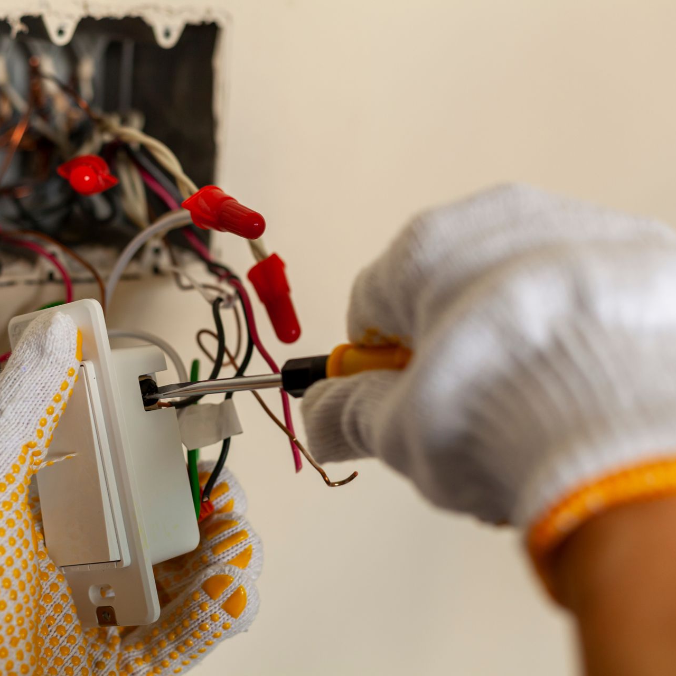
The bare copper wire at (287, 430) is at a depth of 31.6 centimeters.
